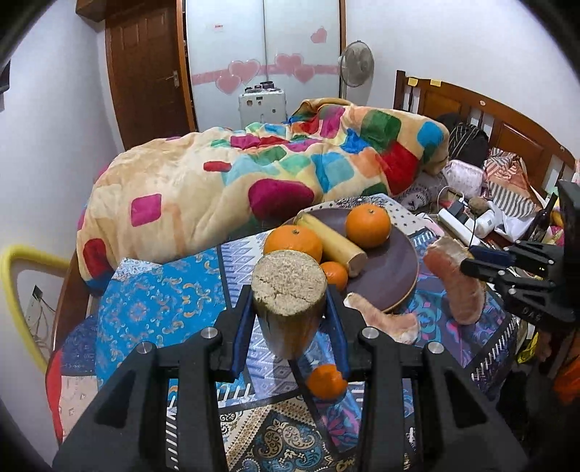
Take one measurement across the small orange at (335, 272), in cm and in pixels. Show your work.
Actual span ≈ 3.4 cm
Edge pixels: (330, 261), (343, 290)
Span in pixels = sqrt((343 - 330)^2 + (290 - 261)^2) = 32 px
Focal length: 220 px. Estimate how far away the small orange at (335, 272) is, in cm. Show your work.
Distance = focal length * actual span / span in pixels = 220 * 3.4 / 32 = 23.4 cm
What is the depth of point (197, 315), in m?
0.230
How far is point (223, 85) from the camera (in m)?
1.553
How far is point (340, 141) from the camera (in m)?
0.785
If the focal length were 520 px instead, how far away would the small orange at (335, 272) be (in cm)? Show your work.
Distance = focal length * actual span / span in pixels = 520 * 3.4 / 32 = 55.2 cm
